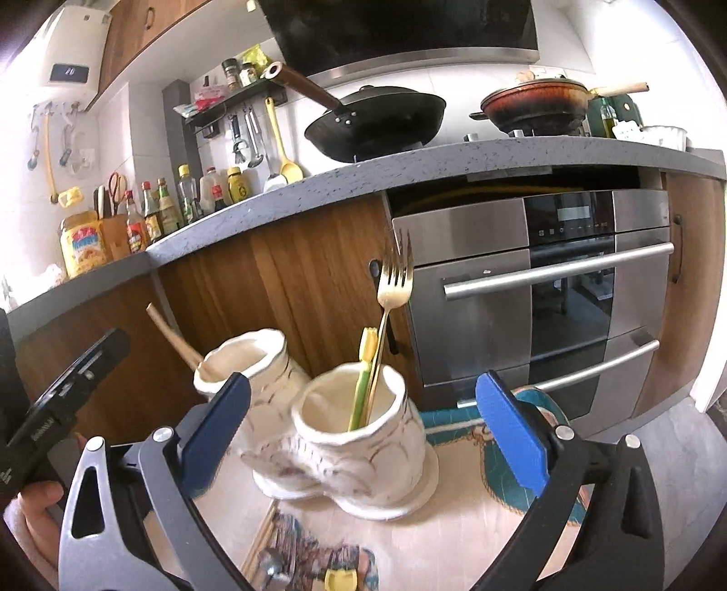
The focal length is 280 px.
Ranking the yellow-green utensil located at (366, 378) and the steel oven located at (545, 291) by distance from the camera, which comes out farther? Tell me briefly.
Farther: the steel oven
quick q: the gold fork located at (396, 282) farther from cam than pixel (474, 425)? Return a boolean.
False
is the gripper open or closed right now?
it's open
hey which is further back, pixel (374, 228) or pixel (312, 106)
Answer in a sentence.
It's pixel (312, 106).
How far from the camera would you say the white ceramic double-cup utensil holder located at (355, 450) is in inches? Tell me briefly.
About 6.0 in.
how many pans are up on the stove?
two pans
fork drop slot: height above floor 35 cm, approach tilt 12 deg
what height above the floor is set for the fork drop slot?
The fork drop slot is set at 35 cm above the floor.
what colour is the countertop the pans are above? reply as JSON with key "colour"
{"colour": "grey"}
